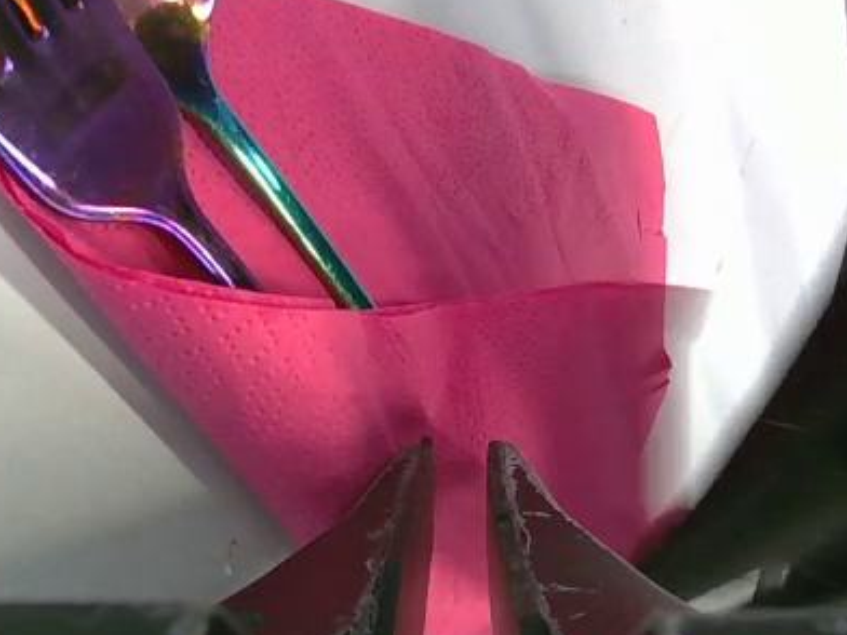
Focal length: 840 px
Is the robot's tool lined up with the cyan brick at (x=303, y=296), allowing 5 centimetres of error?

The camera can't see the cyan brick from here.

Find a purple fork and give the pixel.

(x=22, y=52)

